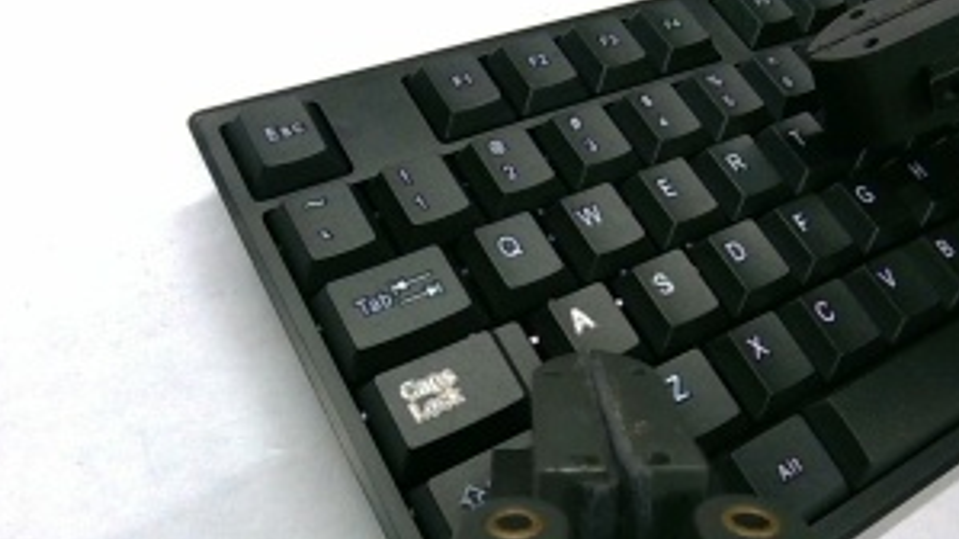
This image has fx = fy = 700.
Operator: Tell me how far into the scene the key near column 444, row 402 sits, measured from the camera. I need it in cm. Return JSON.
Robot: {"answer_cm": 11.4}
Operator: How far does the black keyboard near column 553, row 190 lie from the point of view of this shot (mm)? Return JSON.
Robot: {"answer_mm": 140}
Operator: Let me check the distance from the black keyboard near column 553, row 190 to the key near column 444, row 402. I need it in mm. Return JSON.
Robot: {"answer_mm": 52}
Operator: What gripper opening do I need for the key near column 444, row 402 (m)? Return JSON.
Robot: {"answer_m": 0.024}
